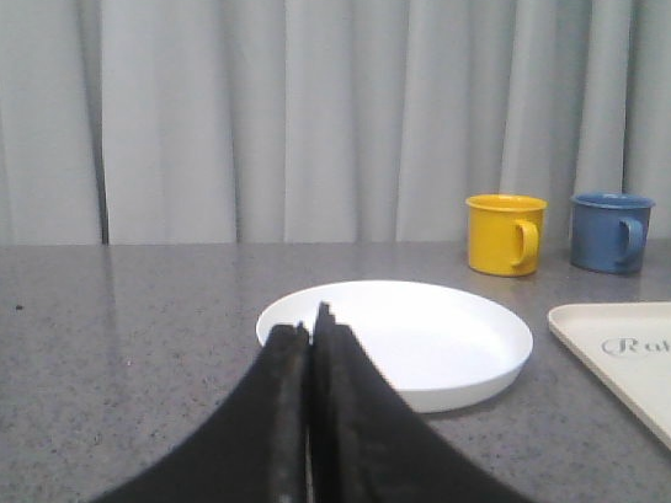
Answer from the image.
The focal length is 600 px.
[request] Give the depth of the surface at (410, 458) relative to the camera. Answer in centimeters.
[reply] Around 7.0 cm.
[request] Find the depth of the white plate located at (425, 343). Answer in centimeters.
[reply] Around 44.3 cm.
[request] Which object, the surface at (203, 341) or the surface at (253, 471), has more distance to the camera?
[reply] The surface at (203, 341).
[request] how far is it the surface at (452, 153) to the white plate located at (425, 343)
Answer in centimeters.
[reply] Around 32.5 cm.
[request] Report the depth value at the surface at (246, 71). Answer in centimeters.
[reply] Around 67.5 cm.
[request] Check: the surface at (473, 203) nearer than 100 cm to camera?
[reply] Yes.
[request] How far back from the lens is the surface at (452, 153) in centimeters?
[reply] Around 70.4 cm.
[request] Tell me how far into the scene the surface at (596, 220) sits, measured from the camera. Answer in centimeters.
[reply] Around 59.6 cm.
